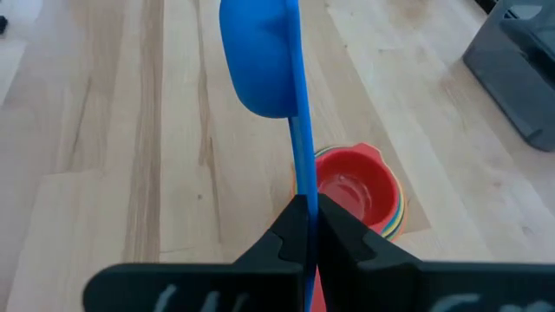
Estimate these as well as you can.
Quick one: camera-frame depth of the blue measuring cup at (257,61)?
8.1cm.

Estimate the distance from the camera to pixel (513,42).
33.0cm.

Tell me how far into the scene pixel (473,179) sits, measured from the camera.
28.7cm.

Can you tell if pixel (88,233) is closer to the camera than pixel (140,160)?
Yes.

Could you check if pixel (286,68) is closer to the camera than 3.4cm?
No.

